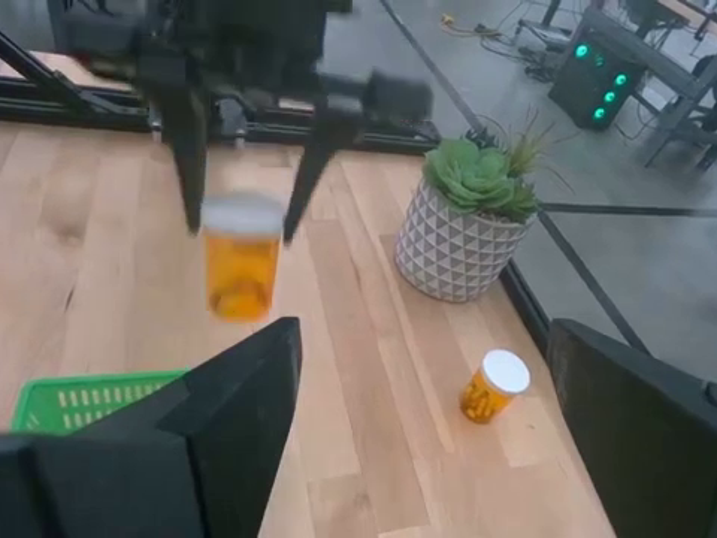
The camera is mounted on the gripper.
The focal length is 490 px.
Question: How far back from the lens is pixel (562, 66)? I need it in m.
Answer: 3.64 m, roughly.

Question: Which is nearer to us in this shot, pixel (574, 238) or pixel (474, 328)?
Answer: Pixel (474, 328), by the look of it.

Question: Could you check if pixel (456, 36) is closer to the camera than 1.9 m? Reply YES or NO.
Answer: NO.

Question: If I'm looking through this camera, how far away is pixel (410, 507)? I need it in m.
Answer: The camera is 0.40 m from pixel (410, 507).

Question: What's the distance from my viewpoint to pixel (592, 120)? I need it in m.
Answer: Maybe 3.45 m.

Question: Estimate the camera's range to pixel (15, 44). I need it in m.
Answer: About 0.56 m from the camera.

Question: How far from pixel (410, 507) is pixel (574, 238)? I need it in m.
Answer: About 2.31 m.

